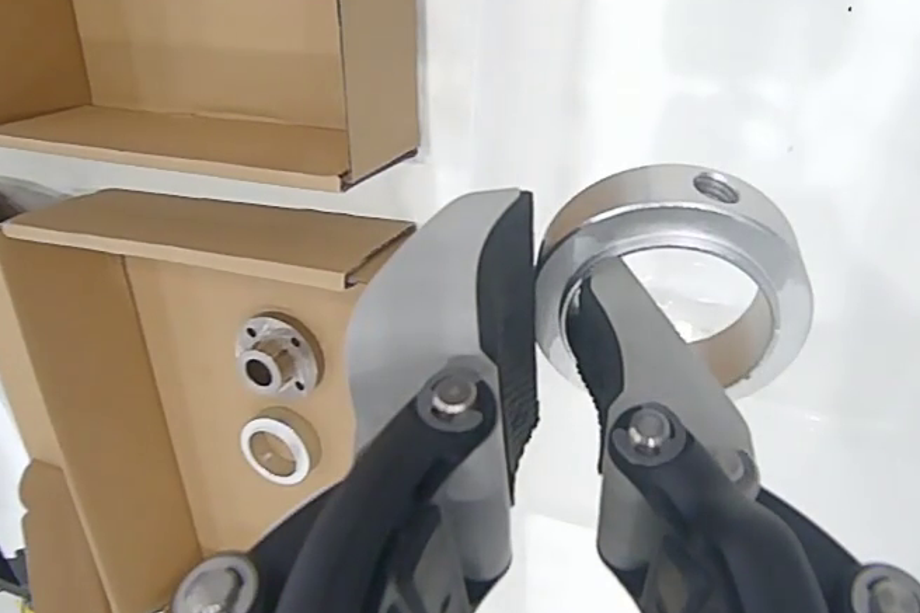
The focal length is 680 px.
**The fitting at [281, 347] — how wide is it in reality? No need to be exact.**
It measures about 5 cm.

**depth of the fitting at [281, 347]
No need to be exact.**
Approximately 38 cm.

